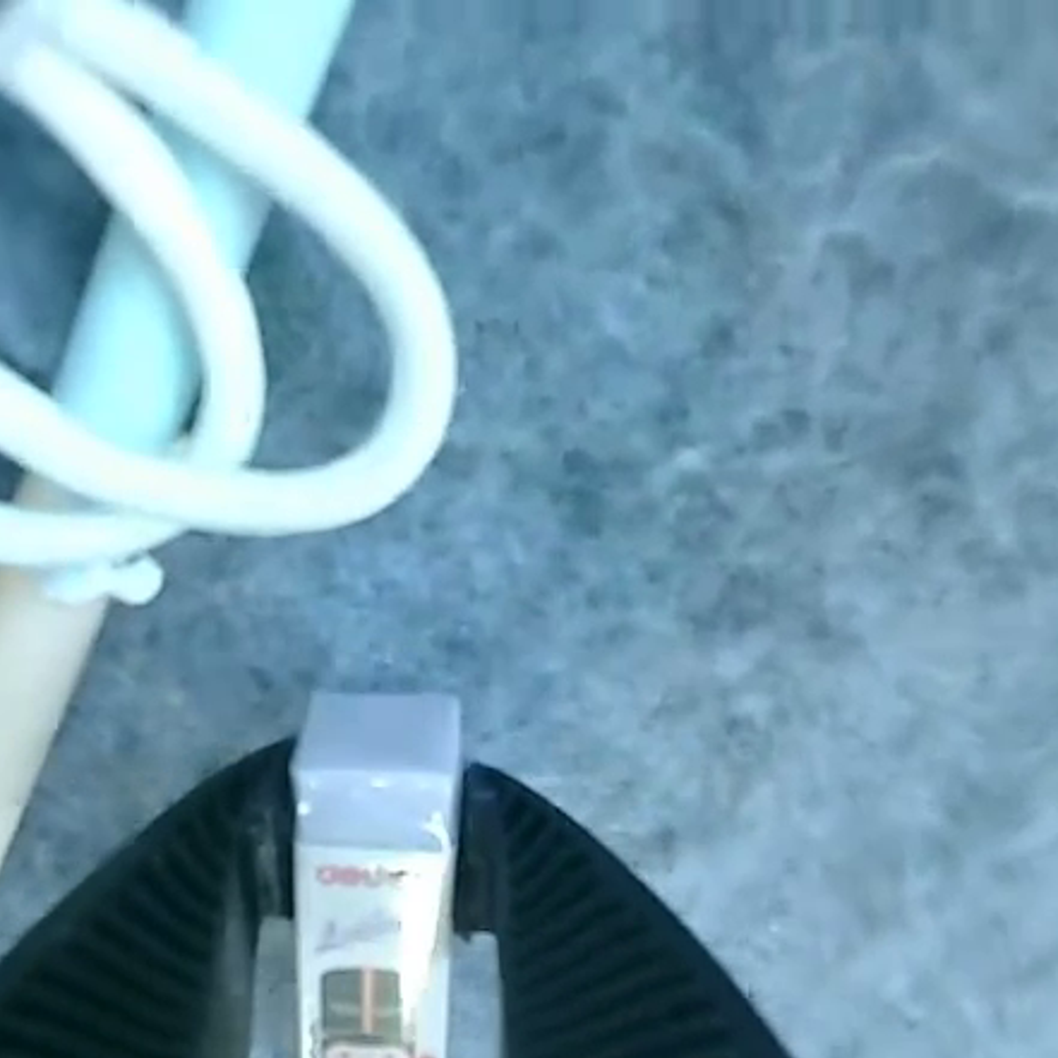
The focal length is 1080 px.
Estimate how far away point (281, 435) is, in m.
0.111
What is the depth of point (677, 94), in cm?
9.5
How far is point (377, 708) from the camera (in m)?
0.121
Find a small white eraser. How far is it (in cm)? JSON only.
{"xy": [373, 922], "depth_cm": 11.4}
